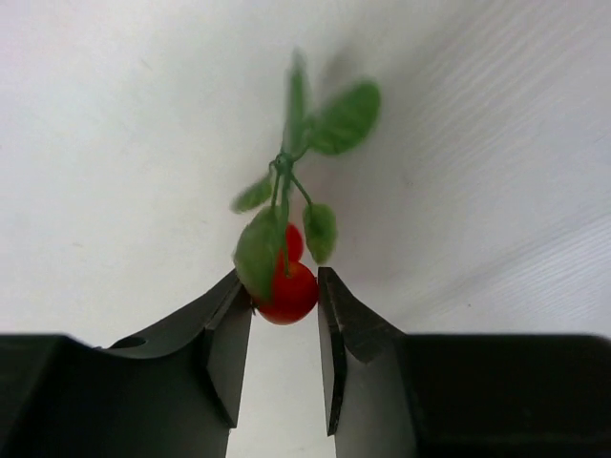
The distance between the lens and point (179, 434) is 8.1 cm.
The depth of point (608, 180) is 14.9 cm.
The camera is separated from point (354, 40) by 12.4 cm.
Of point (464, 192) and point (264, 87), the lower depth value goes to point (264, 87).
